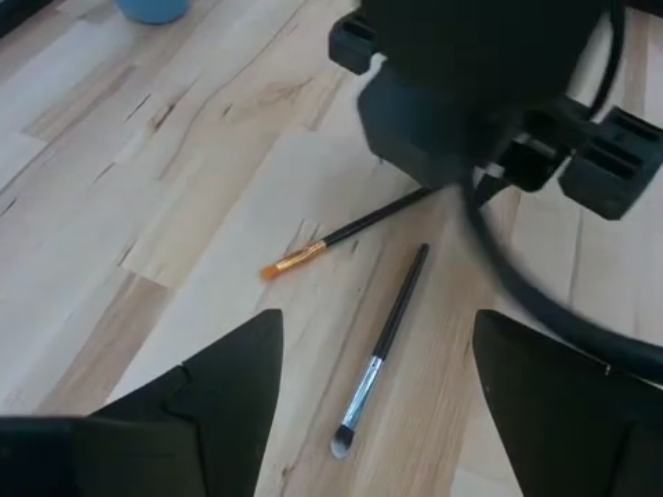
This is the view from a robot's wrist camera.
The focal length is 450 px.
Prompt: Estimate depth: point (368,417).
A. 46.6 cm
B. 32.8 cm
C. 23.2 cm
Response: C

Prompt: Does point (605,137) appear deeper in the image than point (515,196)?
A. No
B. Yes
Response: A

Prompt: Using depth, how far is point (605,137) from point (513,242)?
A. 11.7 cm
B. 6.0 cm
C. 22.7 cm
Response: A

Prompt: Please verify whether the lens is less than 40 cm from point (84,203).
A. No
B. Yes
Response: B

Prompt: How far do you reckon point (210,274) is from point (84,203)?
A. 79.5 cm
B. 19.0 cm
C. 38.9 cm
D. 9.3 cm
Response: D

Prompt: Which is farther out, point (58,49) or point (210,274)?
A. point (210,274)
B. point (58,49)
Response: B

Prompt: So how far away from us is point (513,242) in this picture?
A. 17.7 cm
B. 6.4 cm
C. 29.5 cm
D. 10.6 cm
Response: C

